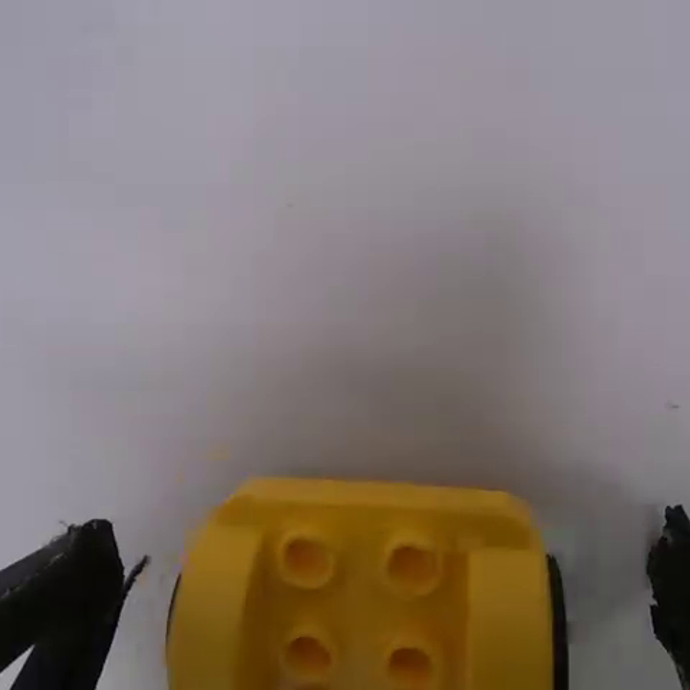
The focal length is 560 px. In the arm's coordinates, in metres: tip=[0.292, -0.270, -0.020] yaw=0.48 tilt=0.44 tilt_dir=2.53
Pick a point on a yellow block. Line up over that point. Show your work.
Yellow block: at (361, 595)
Going straight down, the gripper lands at: (383, 554)
Offset right in the picture ~ -0.001 m
Offset up in the picture ~ -0.003 m
Picture right, in the arm's axes = (cos(yaw), sin(yaw)) = (cos(0.48), sin(0.48)) = (0.887, 0.462)
Picture up, in the arm's axes = (-sin(yaw), cos(yaw)) = (-0.462, 0.887)
Move = offset right * picture right + offset up * picture up = -0.001 * (0.887, 0.462) + (-0.003) * (-0.462, 0.887) = (0.000, -0.003) m
Goal = tip + move = (0.292, -0.270) + (0.000, -0.003) = (0.292, -0.273) m
Length of the move = sqrt(0.000**2 + (-0.003)**2) = 0.003 m
Lined up before moving (within 0.02 m)? 0.003 < 0.02, so yes
